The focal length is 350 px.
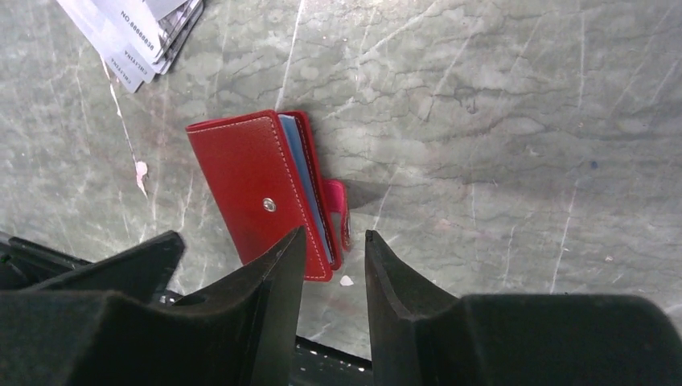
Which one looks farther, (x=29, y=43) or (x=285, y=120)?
(x=29, y=43)

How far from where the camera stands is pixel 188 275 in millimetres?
304

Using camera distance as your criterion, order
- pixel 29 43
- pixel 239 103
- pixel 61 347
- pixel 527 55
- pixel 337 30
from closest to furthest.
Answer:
1. pixel 61 347
2. pixel 527 55
3. pixel 337 30
4. pixel 239 103
5. pixel 29 43

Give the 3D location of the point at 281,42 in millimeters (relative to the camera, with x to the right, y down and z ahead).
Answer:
(-33, -75, 176)

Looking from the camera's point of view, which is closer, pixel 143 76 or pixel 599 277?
pixel 599 277

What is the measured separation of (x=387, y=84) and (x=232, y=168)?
97 mm

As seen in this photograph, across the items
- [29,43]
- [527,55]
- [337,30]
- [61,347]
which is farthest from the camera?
[29,43]

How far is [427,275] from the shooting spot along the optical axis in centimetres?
20.6

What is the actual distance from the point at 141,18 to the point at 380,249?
183mm

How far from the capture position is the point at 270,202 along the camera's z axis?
0.644 feet

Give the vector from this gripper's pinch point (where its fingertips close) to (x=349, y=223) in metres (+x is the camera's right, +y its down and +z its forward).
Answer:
(0.007, 0.001, 0.062)

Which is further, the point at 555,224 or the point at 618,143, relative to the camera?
the point at 555,224

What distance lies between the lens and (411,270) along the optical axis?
96 mm

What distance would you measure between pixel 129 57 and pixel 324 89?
0.13m

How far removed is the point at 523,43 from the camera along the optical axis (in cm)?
13.8

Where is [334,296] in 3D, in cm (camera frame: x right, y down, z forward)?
(-0.9, 7.4, 24.5)

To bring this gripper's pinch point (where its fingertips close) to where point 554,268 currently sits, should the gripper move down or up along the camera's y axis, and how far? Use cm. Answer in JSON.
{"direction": "down", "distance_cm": 2.0}

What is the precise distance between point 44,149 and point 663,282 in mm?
441

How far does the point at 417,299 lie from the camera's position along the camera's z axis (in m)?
0.07

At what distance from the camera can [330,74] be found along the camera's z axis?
174 mm

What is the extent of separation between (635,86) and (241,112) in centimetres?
18.7

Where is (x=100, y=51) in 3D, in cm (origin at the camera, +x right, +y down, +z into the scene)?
(-15.9, -9.1, 22.3)

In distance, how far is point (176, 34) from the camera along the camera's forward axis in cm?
18.8

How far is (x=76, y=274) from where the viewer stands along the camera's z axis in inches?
6.23

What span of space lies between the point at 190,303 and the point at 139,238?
0.937 feet

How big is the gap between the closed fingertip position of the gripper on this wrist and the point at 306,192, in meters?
0.05

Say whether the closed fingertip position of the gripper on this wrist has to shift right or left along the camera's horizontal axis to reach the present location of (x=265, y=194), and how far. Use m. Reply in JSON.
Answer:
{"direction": "left", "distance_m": 0.040}
